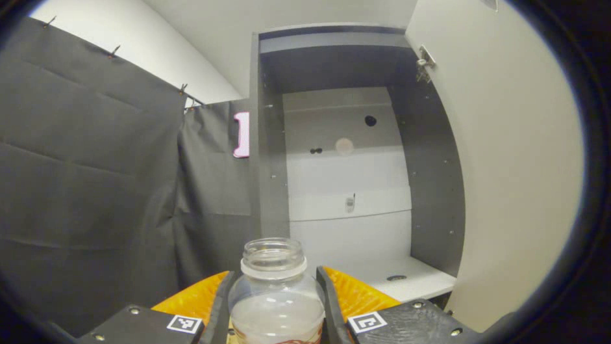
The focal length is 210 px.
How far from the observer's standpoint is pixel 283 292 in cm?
9.8

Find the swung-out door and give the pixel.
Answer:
(504, 174)

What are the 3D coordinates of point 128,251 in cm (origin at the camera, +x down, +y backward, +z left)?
(42.5, -60.4, 76.2)

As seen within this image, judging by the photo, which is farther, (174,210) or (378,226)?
(174,210)

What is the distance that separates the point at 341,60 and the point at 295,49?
0.13 m

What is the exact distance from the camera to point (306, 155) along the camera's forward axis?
2.035 feet

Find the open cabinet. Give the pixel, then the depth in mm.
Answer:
(348, 187), 592 mm

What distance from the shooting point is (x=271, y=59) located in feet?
1.36

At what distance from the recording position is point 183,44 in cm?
168.2

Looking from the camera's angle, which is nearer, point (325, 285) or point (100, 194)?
point (325, 285)

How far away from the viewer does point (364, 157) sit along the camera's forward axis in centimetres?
60.9

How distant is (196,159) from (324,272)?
1102 mm

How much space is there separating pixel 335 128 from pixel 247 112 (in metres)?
0.77

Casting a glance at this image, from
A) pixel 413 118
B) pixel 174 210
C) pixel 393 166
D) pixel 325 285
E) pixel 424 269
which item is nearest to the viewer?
pixel 325 285

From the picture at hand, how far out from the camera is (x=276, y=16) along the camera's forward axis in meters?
1.63

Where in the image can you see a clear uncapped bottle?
(276, 311)

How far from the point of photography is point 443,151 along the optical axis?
1.253 ft

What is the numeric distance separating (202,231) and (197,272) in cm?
26.1

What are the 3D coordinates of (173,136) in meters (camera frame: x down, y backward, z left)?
(-0.244, -1.045, 0.783)

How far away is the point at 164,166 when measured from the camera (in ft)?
3.07
